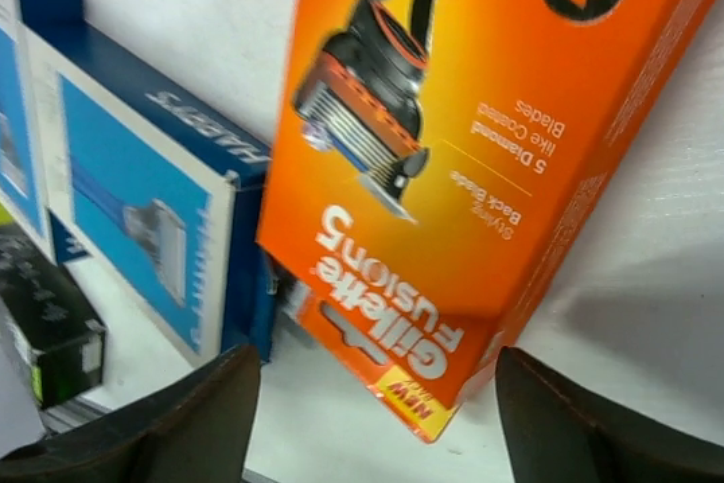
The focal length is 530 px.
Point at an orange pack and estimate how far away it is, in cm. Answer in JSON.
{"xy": [468, 101], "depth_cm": 12.5}
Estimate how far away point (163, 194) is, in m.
0.226
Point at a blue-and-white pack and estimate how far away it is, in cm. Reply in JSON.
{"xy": [155, 182], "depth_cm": 22.7}
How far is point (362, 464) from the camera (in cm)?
24.9
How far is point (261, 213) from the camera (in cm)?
20.5
